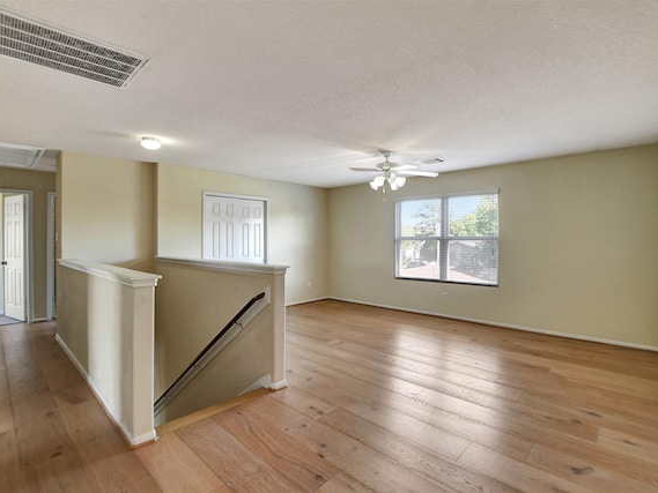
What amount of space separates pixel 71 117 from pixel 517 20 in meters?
3.45

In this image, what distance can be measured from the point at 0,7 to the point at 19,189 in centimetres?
473

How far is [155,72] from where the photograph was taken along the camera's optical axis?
7.14 ft

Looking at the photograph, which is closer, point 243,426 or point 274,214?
point 243,426

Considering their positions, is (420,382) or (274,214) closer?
(420,382)

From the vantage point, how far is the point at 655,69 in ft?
7.11

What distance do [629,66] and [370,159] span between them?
2.86 meters

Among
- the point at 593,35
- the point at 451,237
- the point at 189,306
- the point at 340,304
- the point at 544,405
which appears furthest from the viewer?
the point at 340,304

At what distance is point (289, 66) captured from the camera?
2116 millimetres

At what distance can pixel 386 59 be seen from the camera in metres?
2.04

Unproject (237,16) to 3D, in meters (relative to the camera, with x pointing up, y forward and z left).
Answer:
(1.11, 1.63, 0.44)

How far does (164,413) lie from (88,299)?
211 centimetres

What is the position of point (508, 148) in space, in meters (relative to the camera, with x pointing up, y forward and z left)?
(1.17, 4.03, -2.13)

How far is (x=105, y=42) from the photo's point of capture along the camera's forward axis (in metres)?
1.84

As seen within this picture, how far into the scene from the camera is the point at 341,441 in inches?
84.6

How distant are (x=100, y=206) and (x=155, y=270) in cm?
112

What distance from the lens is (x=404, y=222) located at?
20.0 ft

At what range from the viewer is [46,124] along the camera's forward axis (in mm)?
3142

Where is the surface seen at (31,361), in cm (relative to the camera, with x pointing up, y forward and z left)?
(-122, 354, 313)

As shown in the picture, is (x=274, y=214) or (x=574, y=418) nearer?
(x=574, y=418)

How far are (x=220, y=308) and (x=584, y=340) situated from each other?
4.47 meters

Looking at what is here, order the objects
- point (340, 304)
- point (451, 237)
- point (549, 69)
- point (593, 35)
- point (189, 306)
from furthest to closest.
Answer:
point (340, 304) → point (451, 237) → point (189, 306) → point (549, 69) → point (593, 35)

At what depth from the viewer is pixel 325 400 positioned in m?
2.70
